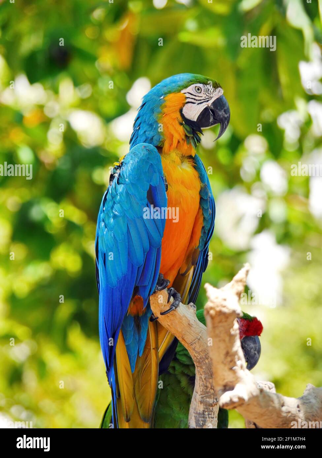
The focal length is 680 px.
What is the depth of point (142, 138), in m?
1.06
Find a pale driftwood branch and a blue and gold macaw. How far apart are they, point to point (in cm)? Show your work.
Pale driftwood branch: pixel (198, 353), depth: about 100.9 cm
Blue and gold macaw: pixel (153, 235), depth: about 101.4 cm
Offset across the image: about 18.9 cm
Depth offset = 101.4 - 100.9 = 0.5 cm
Total distance = sqrt(offset across the image^2 + depth offset^2) = sqrt(18.9^2 + 0.5^2) = 18.9 cm
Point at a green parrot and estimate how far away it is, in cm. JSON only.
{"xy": [185, 376], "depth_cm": 120.3}
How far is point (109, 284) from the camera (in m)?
1.02
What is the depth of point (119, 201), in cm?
104.1
